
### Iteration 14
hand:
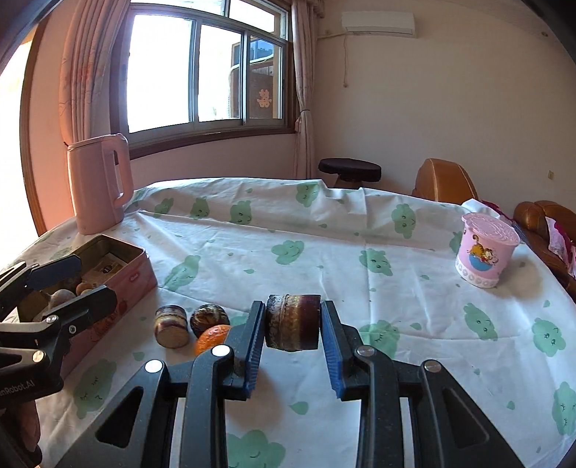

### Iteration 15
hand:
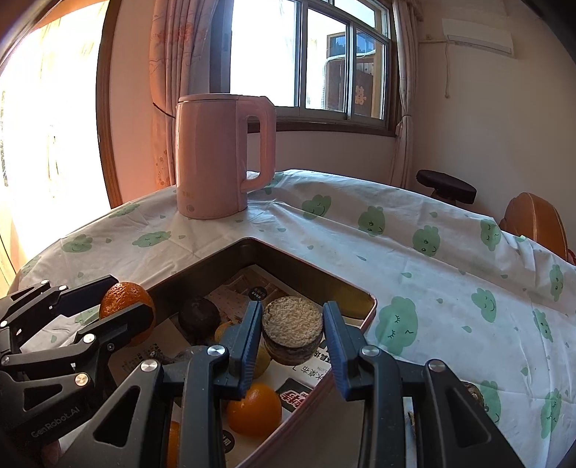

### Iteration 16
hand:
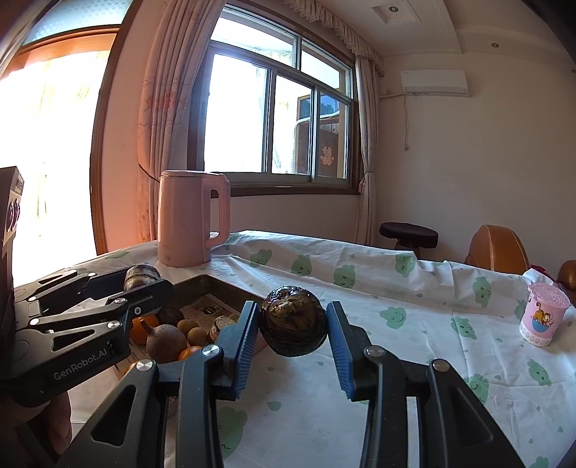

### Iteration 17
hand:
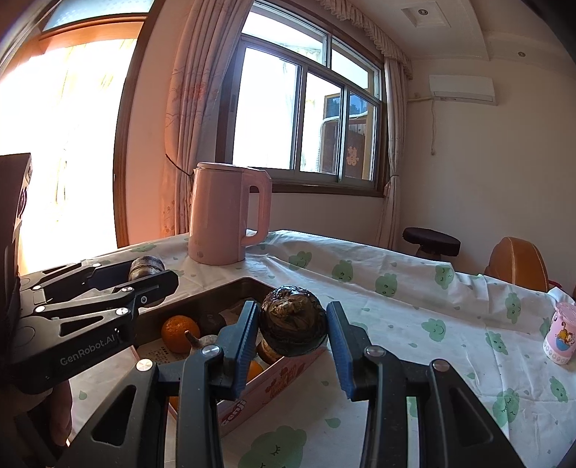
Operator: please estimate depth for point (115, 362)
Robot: about 6.5 inches
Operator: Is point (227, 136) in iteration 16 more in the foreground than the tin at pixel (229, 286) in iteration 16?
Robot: no
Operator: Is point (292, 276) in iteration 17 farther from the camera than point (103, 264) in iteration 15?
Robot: yes
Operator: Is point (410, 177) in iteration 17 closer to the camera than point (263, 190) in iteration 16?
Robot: no
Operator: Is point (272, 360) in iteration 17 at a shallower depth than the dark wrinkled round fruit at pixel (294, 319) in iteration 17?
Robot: no
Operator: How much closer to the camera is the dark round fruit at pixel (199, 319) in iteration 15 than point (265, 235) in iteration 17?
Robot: 12.6 inches
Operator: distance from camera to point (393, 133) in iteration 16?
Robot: about 87.0 inches
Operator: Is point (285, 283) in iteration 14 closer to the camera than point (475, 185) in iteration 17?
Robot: yes
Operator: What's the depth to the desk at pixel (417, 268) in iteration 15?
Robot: about 10.2 inches
